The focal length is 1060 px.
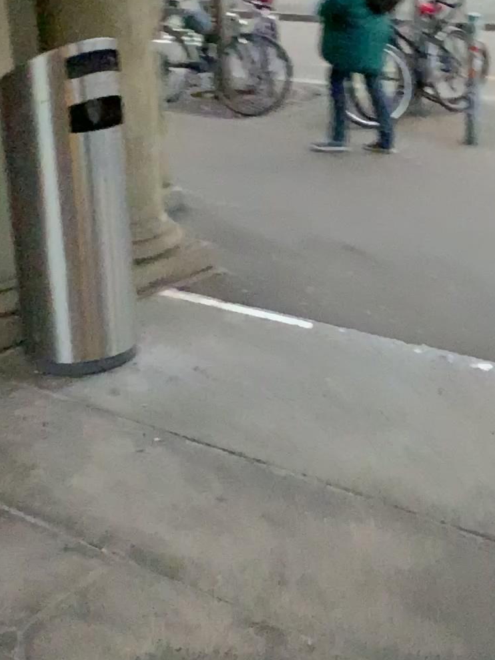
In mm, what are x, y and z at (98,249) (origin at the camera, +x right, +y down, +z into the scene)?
(-471, -257, 3389)

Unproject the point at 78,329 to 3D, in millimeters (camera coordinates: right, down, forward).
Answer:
(-538, -5, 3444)

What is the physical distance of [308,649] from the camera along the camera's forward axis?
2.12 meters

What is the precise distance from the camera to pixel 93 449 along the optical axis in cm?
296

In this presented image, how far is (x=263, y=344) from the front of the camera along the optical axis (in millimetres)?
3597

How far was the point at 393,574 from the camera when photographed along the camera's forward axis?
234 cm

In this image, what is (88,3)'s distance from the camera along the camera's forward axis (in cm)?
383

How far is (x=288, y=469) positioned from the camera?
9.16 ft

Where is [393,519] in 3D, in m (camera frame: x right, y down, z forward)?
(0.35, 0.45, 2.54)

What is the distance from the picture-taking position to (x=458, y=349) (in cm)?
391

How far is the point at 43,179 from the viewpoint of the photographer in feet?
10.7

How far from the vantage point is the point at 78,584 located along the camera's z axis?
7.79 feet
